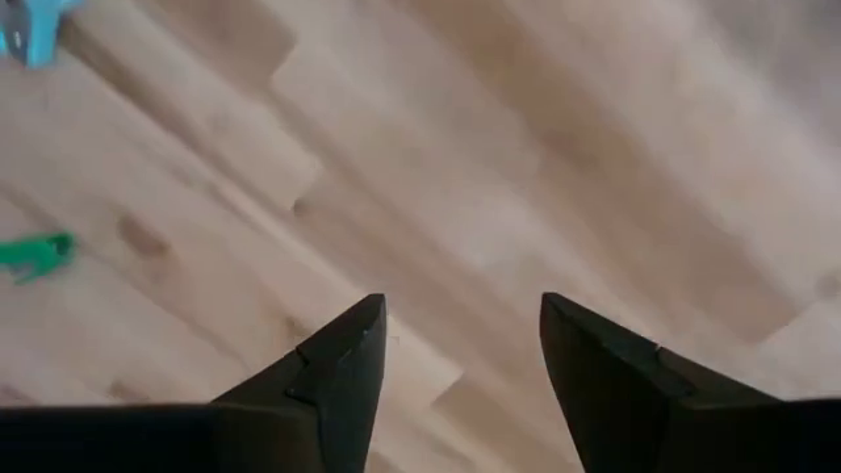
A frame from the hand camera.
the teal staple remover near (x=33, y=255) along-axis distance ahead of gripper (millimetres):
128
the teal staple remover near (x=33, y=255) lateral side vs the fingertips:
left
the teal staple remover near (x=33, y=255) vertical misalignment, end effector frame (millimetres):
down 40
